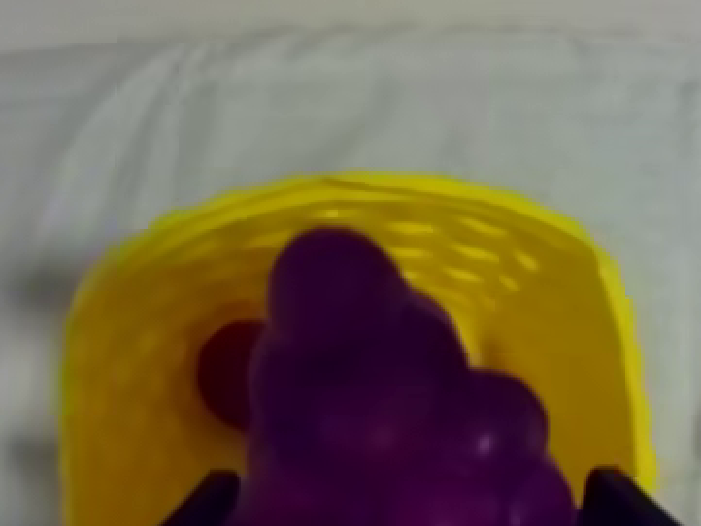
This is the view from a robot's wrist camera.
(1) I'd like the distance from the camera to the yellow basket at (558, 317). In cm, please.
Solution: About 27.8 centimeters.
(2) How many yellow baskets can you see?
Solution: one
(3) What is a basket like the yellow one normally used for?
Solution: holding or carrying things
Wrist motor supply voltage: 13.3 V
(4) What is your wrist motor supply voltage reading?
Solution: My wrist motor supply voltage reads 13.3 V.
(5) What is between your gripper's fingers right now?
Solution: a purple bunch of grapes
